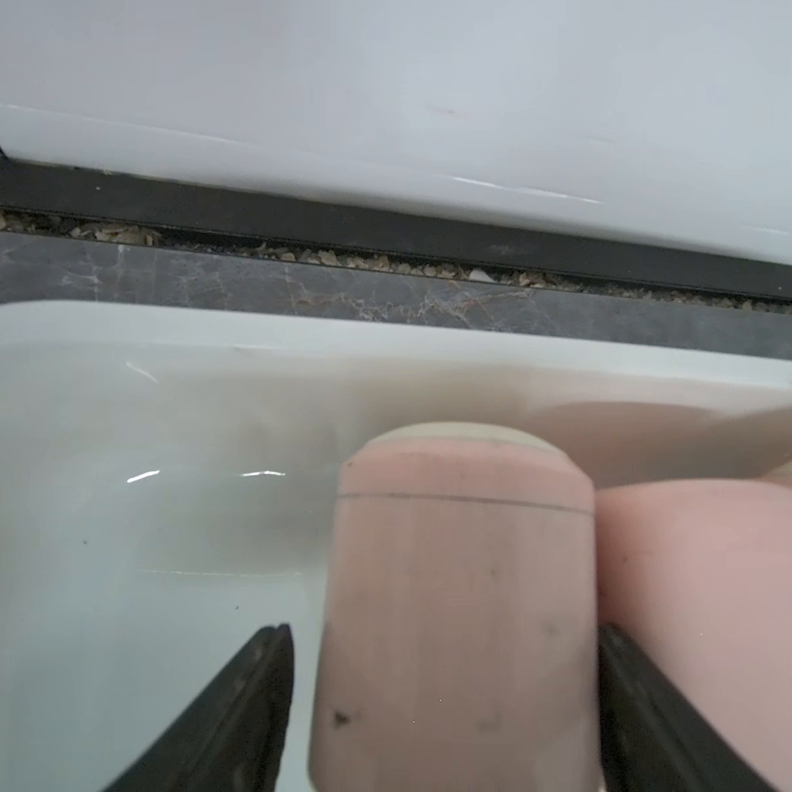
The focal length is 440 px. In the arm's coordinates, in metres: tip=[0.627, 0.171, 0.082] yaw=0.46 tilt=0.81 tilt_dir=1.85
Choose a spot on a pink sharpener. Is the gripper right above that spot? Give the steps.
Pink sharpener: pixel (457, 582)
Where the gripper would land: (441, 646)
Gap right in the image ~ -0.002 m
Gap up in the image ~ 0.013 m
Image right, in the arm's axes = (cos(yaw), sin(yaw)) = (cos(0.46), sin(0.46)) = (0.896, 0.444)
Image up, in the arm's axes = (-sin(yaw), cos(yaw)) = (-0.444, 0.896)
Move = gap right * image right + gap up * image up = -0.002 * (0.896, 0.444) + 0.013 * (-0.444, 0.896) = (-0.008, 0.011) m
Target = tip + move = (0.627, 0.171) + (-0.008, 0.011) = (0.619, 0.182) m
Length of the move = sqrt((-0.008)**2 + 0.011**2) = 0.014 m
Lined up (within 0.02 m)? 0.014 < 0.02, so yes
